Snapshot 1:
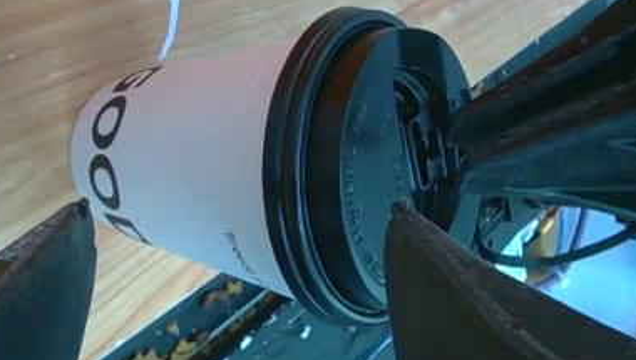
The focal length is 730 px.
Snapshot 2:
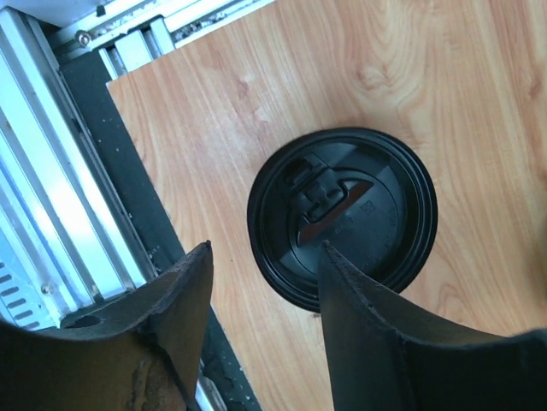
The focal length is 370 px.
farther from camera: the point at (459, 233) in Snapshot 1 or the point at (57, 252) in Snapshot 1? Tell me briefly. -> The point at (459, 233) in Snapshot 1 is more distant.
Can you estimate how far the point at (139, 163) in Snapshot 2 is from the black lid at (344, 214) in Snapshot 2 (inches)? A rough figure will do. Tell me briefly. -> Around 7 inches, point to point.
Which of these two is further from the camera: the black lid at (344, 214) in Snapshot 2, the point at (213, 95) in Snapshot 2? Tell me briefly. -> Farther: the point at (213, 95) in Snapshot 2
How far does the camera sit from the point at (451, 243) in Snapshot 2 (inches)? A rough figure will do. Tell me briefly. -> It's roughly 10 inches from the lens.
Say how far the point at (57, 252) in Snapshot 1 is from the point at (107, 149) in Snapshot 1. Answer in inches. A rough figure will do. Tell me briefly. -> About 5 inches, straight-line.
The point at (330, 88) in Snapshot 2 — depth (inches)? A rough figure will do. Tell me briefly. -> It's about 10 inches away.
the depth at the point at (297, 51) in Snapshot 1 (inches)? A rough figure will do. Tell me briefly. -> The camera is 7 inches from the point at (297, 51) in Snapshot 1.
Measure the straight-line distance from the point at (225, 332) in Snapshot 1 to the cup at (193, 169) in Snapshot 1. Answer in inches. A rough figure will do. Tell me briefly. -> Around 6 inches, point to point.
